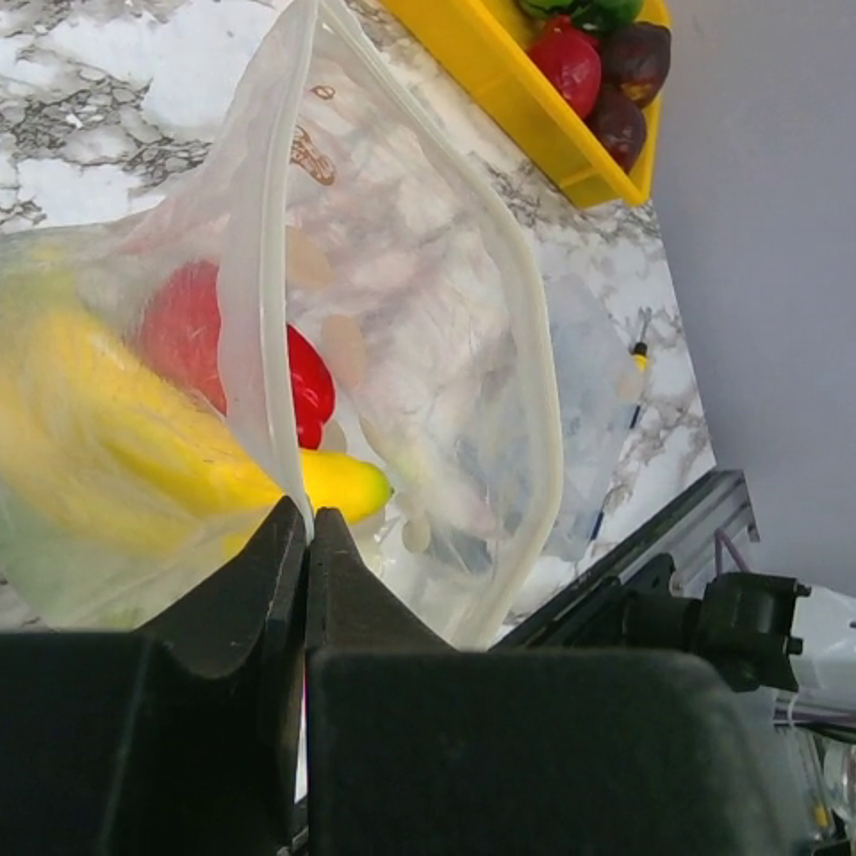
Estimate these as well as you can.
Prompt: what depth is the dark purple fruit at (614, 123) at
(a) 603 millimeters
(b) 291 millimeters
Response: a

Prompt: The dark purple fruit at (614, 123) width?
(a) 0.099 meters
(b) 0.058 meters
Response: b

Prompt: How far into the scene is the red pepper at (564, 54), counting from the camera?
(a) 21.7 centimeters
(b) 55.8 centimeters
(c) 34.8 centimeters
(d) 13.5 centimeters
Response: b

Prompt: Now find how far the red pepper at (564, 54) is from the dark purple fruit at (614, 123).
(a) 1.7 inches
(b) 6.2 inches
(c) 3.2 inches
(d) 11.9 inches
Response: c

